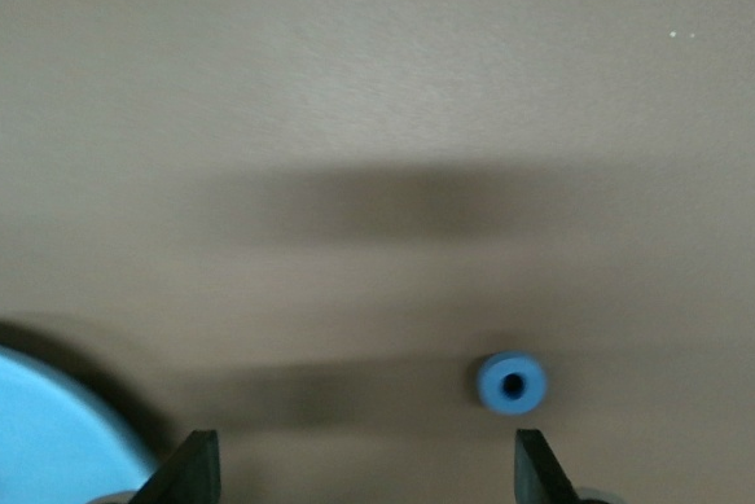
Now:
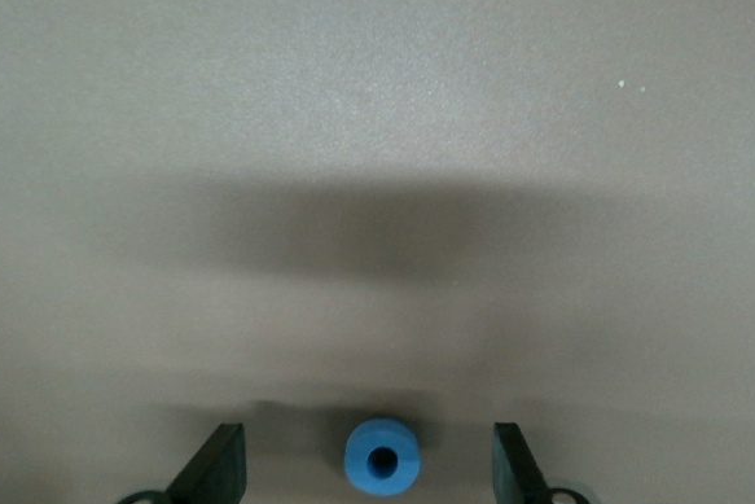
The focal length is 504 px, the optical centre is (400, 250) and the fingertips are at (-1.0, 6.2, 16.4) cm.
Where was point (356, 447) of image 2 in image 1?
[489, 377]
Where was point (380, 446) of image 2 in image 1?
[509, 373]
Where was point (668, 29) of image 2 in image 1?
out of view
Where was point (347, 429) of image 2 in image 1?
[469, 364]
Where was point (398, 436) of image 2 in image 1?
[523, 363]
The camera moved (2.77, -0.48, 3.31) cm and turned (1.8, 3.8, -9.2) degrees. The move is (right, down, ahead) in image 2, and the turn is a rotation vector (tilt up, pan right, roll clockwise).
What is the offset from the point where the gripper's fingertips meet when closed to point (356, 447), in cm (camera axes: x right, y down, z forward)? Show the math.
Same point in image 1: (489, 377)
Lens distortion: small
Corrected for the turn = (489, 377) rotated by (-1.8, -3.8, 9.2) degrees = (433, 403)
Parallax in x = 433 − 356 = 77 px
Pixels from centre = 433 − 400 = 33 px
Depth = (focal length × move right − pixels from centre × move ahead) ÷ parallax = (504 × 2.77 − 33 × 3.31) ÷ 77 = (1396.08 − 109.23) ÷ 77 = 1286.85 ÷ 77 = 16.7 cm
Right of the camera = (x − centre x) × depth ÷ focal length = (356 − 400) × 16.7 ÷ 504 = -1.5 cm
Down from the camera = (y − centre y) × depth ÷ focal length = (447 − 250) × 16.7 ÷ 504 = 6.5 cm
From the fingertips = (right, down, depth) − fingertips = (-1.5, 6.5, 16.7) − (-1.0, 6.2, 16.4) = (-0.5, 0.3, 0.3) cm
Would the fingertips close on that exact spot? yes
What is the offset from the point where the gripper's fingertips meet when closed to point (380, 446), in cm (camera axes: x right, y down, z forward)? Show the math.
Same point in image 1: (509, 373)
Lens distortion: small
Corrected for the turn = (509, 373) rotated by (-1.8, -3.8, 9.2) degrees = (453, 402)
Parallax in x = 453 − 380 = 73 px
Pixels from centre = 453 − 400 = 53 px
Depth = (focal length × move right − pixels from centre × move ahead) ÷ parallax = (504 × 2.77 − 53 × 3.31) ÷ 73 = (1396.08 − 175.43) ÷ 73 = 1220.65 ÷ 73 = 16.7 cm
Right of the camera = (x − centre x) × depth ÷ focal length = (380 − 400) × 16.7 ÷ 504 = -0.7 cm
Down from the camera = (y − centre y) × depth ÷ focal length = (446 − 250) × 16.7 ÷ 504 = 6.5 cm
From the fingertips = (right, down, depth) − fingertips = (-0.7, 6.5, 16.7) − (-1.0, 6.2, 16.4) = (0.3, 0.3, 0.3) cm
Would the fingertips close on that exact spot? yes
